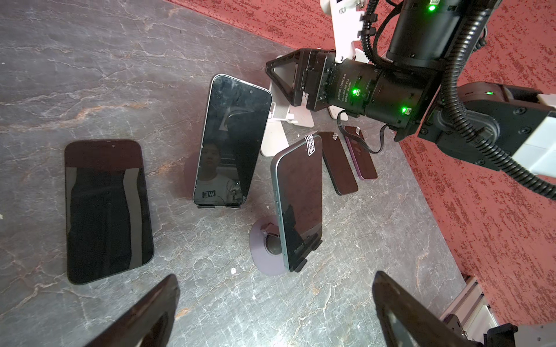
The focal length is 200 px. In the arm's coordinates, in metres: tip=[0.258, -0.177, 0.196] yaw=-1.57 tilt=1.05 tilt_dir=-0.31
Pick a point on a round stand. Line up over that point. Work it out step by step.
Round stand: pixel (265, 255)
Spot straight below the gripper: (199, 287)
Gap right in the picture ≈ 0.088 m
Gap up in the picture ≈ 0.040 m
Picture right, in the arm's axes = (cos(yaw), sin(yaw)) = (cos(-1.57), sin(-1.57)) = (0.001, -1.000)
Picture up, in the arm's axes = (-sin(yaw), cos(yaw)) = (1.000, 0.001)
Move = gap right × picture right + gap up × picture up = 0.088 × (0.001, -1.000) + 0.040 × (1.000, 0.001) = (0.040, -0.088) m
New position = tip + move = (0.258, -0.177) + (0.040, -0.088) = (0.298, -0.265) m
Distance to move = √(0.040² + (-0.088)²) = 0.097 m
Lined up to begin with (within 0.02 m)? 0.097 ≥ 0.02, so no
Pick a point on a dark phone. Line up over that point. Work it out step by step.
Dark phone: pixel (340, 164)
Spot straight below the gripper: (199, 287)
Gap right in the picture ≈ 0.270 m
Gap up in the picture ≈ 0.236 m
Picture right, in the arm's axes = (cos(yaw), sin(yaw)) = (cos(-1.57), sin(-1.57)) = (0.001, -1.000)
Picture up, in the arm's axes = (-sin(yaw), cos(yaw)) = (1.000, 0.001)
Move = gap right × picture right + gap up × picture up = 0.270 × (0.001, -1.000) + 0.236 × (1.000, 0.001) = (0.236, -0.270) m
New position = tip + move = (0.258, -0.177) + (0.236, -0.270) = (0.494, -0.447) m
Distance to move = √(0.236² + (-0.270)²) = 0.359 m
Lined up to begin with (within 0.02 m)? 0.359 ≥ 0.02, so no
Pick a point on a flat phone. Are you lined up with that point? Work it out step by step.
Flat phone: pixel (107, 210)
Spot straight below the gripper: (199, 287)
Gap right in the picture ≈ -0.114 m
Gap up in the picture ≈ 0.071 m
Picture right, in the arm's axes = (cos(yaw), sin(yaw)) = (cos(-1.57), sin(-1.57)) = (0.001, -1.000)
Picture up, in the arm's axes = (-sin(yaw), cos(yaw)) = (1.000, 0.001)
Move = gap right × picture right + gap up × picture up = -0.114 × (0.001, -1.000) + 0.071 × (1.000, 0.001) = (0.071, 0.114) m
New position = tip + move = (0.258, -0.177) + (0.071, 0.114) = (0.329, -0.063) m
Distance to move = √(0.071² + 0.114²) = 0.134 m
Lined up (within 0.02 m)? 0.134 ≥ 0.02, so no
